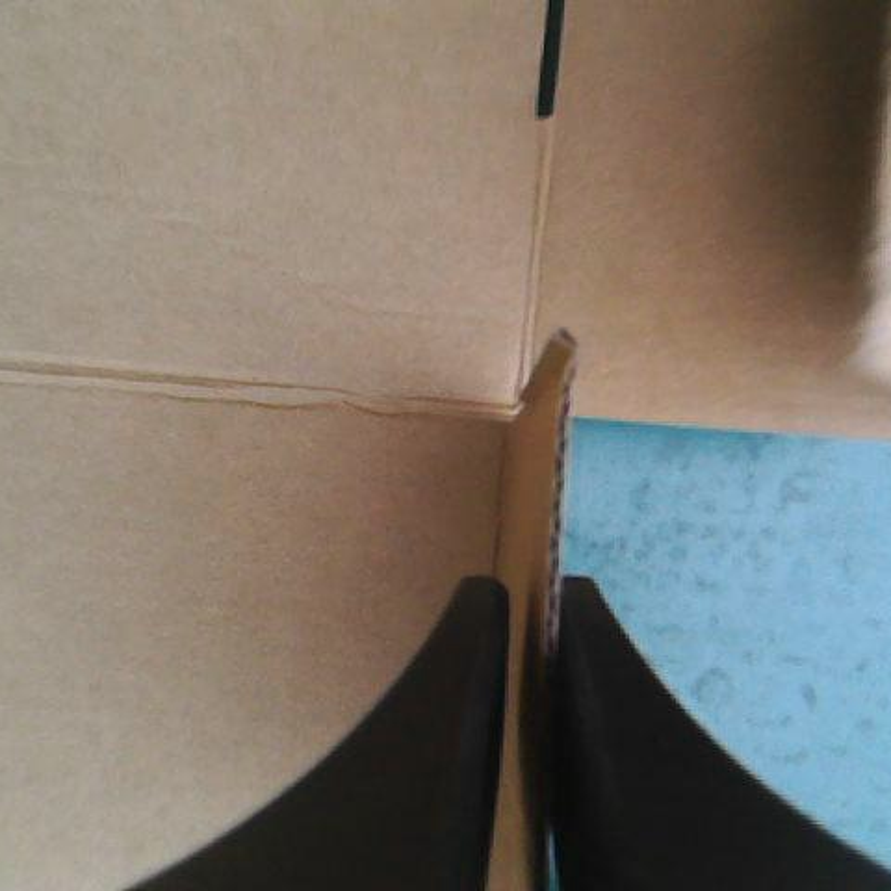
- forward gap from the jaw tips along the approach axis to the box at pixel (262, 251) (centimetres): 8.7
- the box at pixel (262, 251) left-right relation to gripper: left
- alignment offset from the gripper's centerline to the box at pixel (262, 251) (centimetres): left 5.5; up 3.5
